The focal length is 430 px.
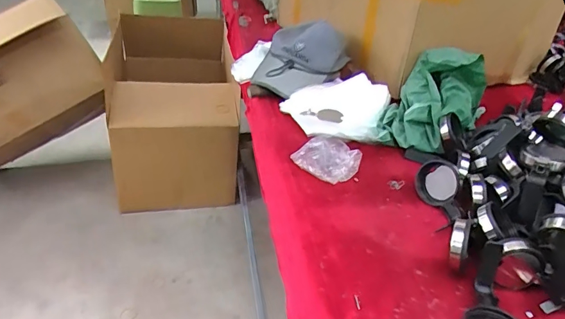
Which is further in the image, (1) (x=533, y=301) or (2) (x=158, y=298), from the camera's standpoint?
(2) (x=158, y=298)

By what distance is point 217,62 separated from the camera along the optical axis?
2.774 m

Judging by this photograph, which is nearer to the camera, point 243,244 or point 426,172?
point 426,172

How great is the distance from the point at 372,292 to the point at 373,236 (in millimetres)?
110

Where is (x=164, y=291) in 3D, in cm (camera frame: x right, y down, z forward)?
(-38.6, 43.1, 139.5)

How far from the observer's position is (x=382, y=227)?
2.096 feet

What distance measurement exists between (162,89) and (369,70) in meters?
1.099

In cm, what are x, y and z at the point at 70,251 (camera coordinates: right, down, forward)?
(-74.4, 32.1, 149.2)

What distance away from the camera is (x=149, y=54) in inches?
92.60

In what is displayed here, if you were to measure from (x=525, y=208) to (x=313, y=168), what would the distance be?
322 millimetres

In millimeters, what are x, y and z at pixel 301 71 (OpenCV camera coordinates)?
(46, -214, 1037)

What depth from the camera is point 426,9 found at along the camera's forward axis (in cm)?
92.6

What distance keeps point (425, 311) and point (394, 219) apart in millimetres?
170

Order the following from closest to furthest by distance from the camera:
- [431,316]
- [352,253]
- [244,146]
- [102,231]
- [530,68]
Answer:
[431,316], [352,253], [530,68], [102,231], [244,146]

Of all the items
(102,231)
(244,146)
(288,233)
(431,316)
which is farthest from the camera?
(244,146)

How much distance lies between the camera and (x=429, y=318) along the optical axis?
50.1 cm

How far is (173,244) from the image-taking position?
5.380ft

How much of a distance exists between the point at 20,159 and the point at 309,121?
1.728 metres

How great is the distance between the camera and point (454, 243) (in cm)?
53.6

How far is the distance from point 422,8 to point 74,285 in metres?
1.336

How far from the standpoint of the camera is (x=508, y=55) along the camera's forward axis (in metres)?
1.122

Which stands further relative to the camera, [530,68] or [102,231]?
[102,231]

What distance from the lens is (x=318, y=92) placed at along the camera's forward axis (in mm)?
936
